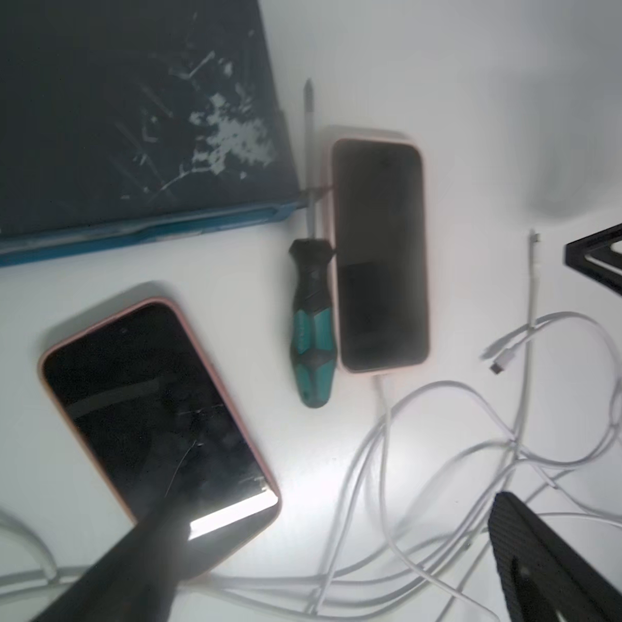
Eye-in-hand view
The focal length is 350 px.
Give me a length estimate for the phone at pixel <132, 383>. 6 in
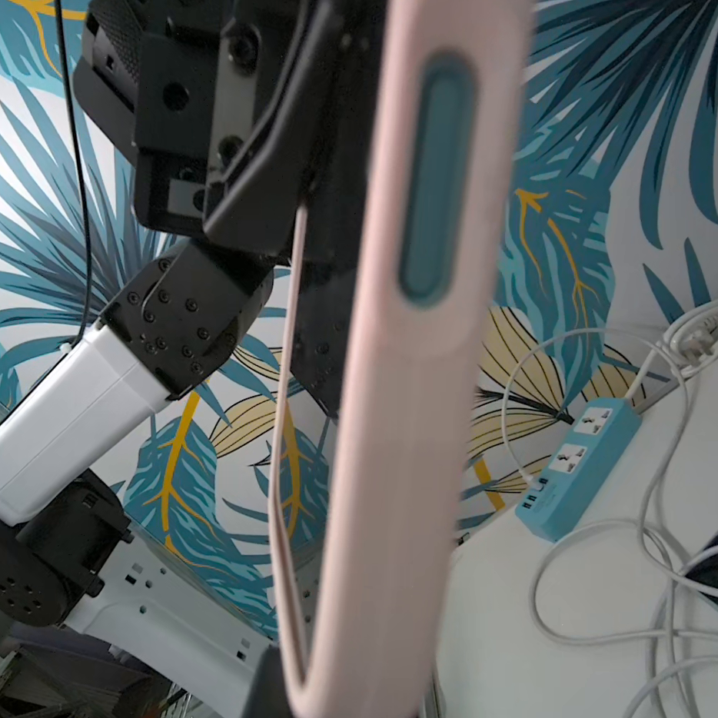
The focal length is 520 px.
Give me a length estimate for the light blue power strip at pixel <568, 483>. 6 in
